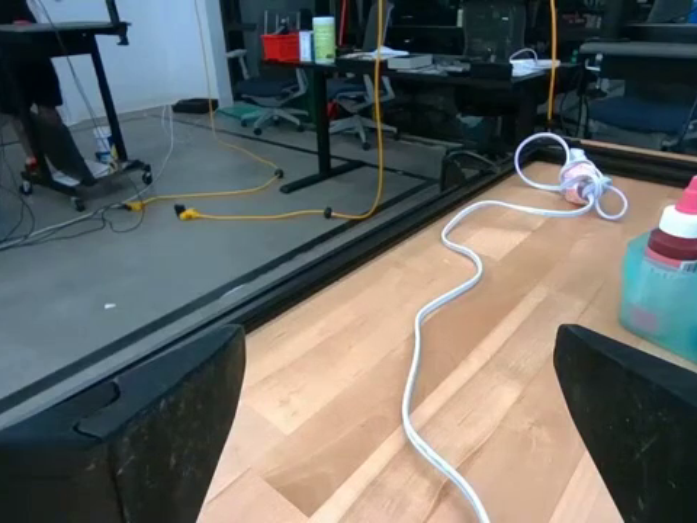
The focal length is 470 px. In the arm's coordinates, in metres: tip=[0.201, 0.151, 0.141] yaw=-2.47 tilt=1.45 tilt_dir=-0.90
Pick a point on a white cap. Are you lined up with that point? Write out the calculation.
White cap: at (684, 225)
Where the gripper would land if lowered straight down: below the picture
Error right in the picture ≈ 0.211 m
Error up in the picture ≈ 0.206 m
Picture right, in the arm's axes = (cos(yaw), sin(yaw)) = (cos(-2.47), sin(-2.47)) = (-0.783, -0.622)
Picture up, in the arm's axes = (-sin(yaw), cos(yaw)) = (0.622, -0.783)
Move = error right × picture right + error up × picture up = 0.211 × (-0.783, -0.622) + 0.206 × (0.622, -0.783) = (-0.037, -0.293) m
Goal = tip + move = (0.201, 0.151) + (-0.037, -0.293) = (0.164, -0.142) m
Length of the move = √((-0.037)² + (-0.293)²) = 0.295 m
Lined up (within 0.02 m)? 0.295 ≥ 0.02, so no
